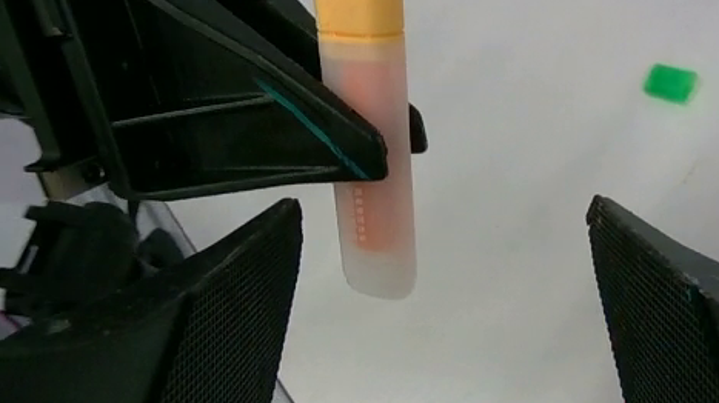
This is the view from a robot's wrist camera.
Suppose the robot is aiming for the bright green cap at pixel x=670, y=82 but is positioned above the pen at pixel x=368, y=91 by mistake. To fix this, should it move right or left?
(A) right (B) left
A
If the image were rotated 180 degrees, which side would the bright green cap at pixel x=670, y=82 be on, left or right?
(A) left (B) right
A
